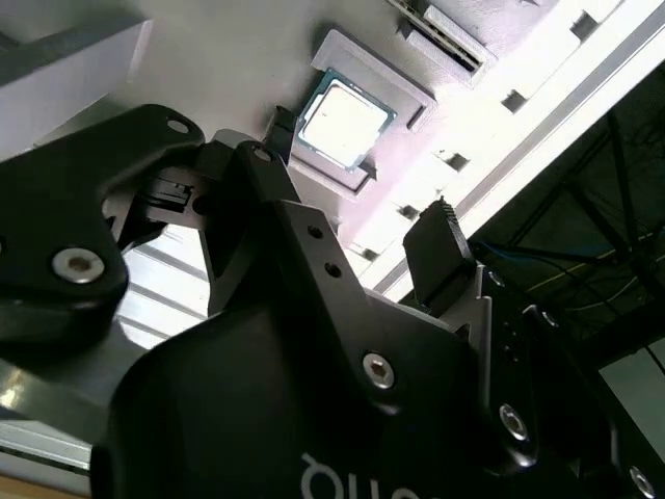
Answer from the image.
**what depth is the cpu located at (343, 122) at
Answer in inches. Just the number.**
7.5

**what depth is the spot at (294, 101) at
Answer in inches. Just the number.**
7.8

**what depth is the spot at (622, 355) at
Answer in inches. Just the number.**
42.2

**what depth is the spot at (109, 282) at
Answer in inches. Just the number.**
2.5

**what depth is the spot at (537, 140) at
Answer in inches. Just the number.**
8.4

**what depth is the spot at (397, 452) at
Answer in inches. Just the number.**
2.6

